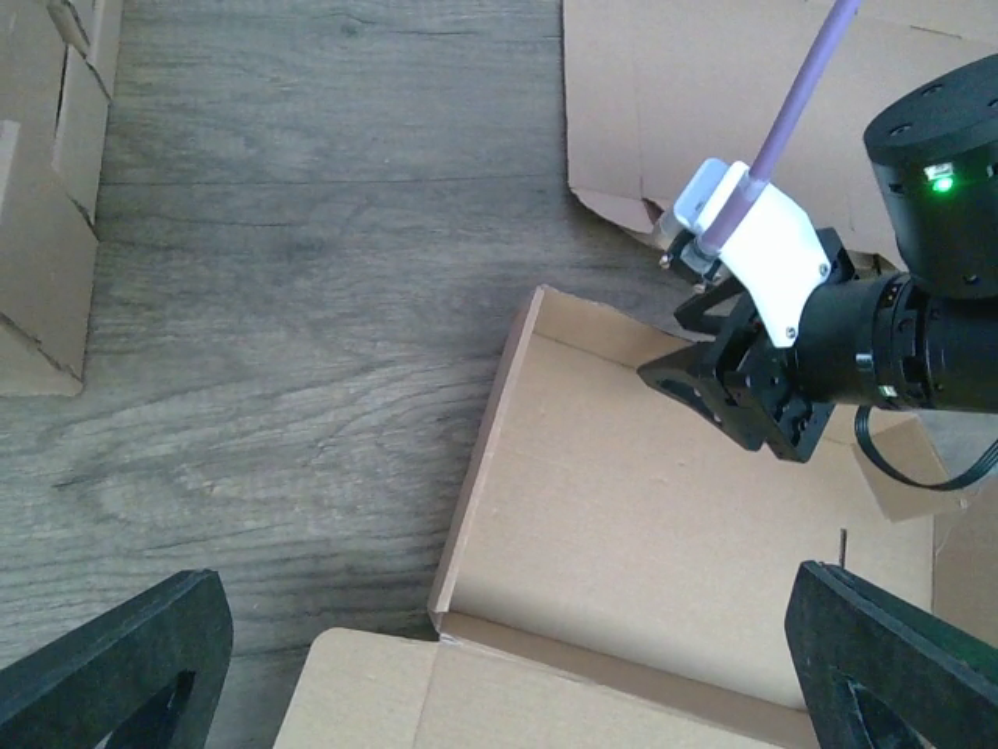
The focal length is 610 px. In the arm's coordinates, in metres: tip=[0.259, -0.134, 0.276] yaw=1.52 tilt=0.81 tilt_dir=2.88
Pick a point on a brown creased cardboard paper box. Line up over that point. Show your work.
Brown creased cardboard paper box: at (626, 550)
Going straight down, the gripper lands at: (408, 606)
Offset right in the picture ≈ 0.132 m
Offset up in the picture ≈ 0.031 m
Picture right, in the arm's axes = (cos(yaw), sin(yaw)) = (cos(1.52), sin(1.52)) = (0.051, 0.999)
Picture up, in the arm's axes = (-sin(yaw), cos(yaw)) = (-0.999, 0.051)
Move = offset right · picture right + offset up · picture up = 0.132 · (0.051, 0.999) + 0.031 · (-0.999, 0.051) = (-0.024, 0.133) m
Target = tip + move = (0.259, -0.134) + (-0.024, 0.133) = (0.235, -0.001) m
Distance to move = √((-0.024)² + 0.133²) = 0.135 m
Lined up to begin with (within 0.02 m)? 0.135 ≥ 0.02, so no
